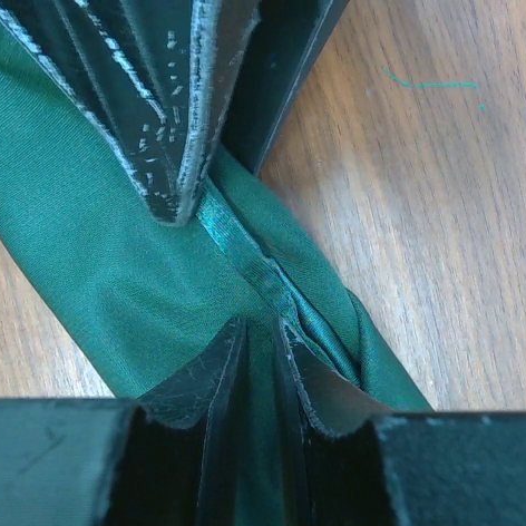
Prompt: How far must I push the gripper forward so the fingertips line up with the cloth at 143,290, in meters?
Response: 0.007 meters

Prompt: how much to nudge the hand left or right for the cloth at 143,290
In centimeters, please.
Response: left 3.8 centimeters

